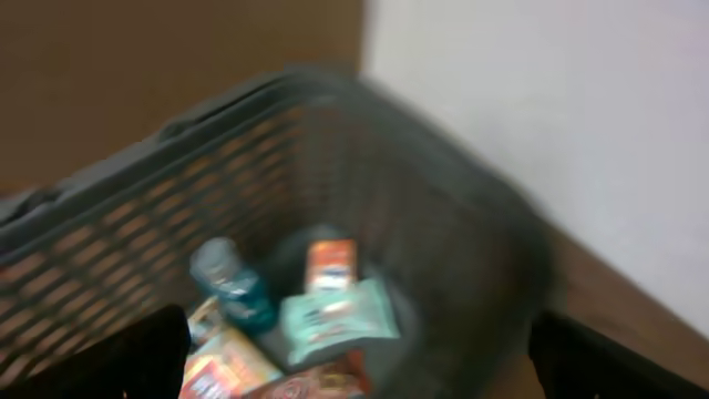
Input: What's the sideways correction so the jaws line up with the green wipes pack at (x=334, y=317)?
Output: Left: 2.8 cm.
Input: what's the forward distance to the green wipes pack at (x=334, y=317) from the fingertips along the gripper's pointing direction
Output: 25.3 cm.
